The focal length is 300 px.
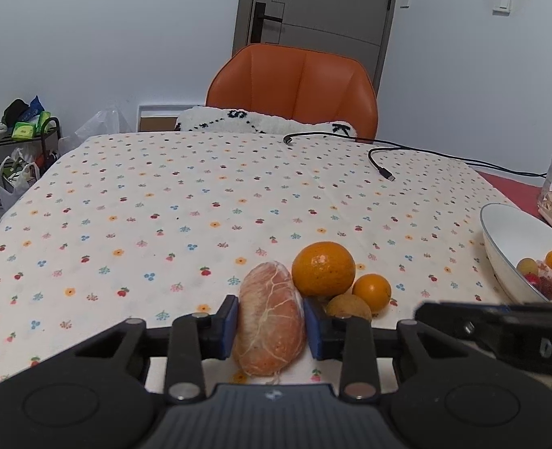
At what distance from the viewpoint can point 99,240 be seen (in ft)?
0.653

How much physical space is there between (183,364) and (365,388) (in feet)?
0.151

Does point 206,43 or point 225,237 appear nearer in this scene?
point 225,237

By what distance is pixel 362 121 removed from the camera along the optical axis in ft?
2.422

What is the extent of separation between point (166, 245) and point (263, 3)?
155.5cm

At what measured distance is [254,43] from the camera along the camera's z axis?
1.366 m

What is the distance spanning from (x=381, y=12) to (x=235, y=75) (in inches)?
49.11

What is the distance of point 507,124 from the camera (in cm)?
80.1

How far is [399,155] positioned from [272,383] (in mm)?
469

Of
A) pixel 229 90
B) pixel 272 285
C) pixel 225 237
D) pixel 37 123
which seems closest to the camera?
pixel 272 285

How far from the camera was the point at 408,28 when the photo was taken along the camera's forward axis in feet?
4.123

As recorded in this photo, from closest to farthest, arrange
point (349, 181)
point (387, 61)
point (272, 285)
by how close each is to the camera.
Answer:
1. point (272, 285)
2. point (349, 181)
3. point (387, 61)

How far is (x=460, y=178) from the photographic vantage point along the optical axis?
45.4cm

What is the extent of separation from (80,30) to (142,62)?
43.9cm

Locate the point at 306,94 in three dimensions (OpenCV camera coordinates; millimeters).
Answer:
(87, -374, 810)

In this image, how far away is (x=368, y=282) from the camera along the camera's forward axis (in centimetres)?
17.1

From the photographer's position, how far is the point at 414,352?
7.1cm

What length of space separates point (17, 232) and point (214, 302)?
0.618 ft

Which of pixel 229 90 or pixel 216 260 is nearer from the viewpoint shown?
pixel 216 260

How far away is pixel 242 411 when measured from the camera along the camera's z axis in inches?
2.08

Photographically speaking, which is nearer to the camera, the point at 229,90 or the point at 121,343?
the point at 121,343

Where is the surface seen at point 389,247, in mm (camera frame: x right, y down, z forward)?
(98, 19, 246)

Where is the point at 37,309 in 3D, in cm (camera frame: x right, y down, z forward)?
(-14.6, 5.1, 13.5)
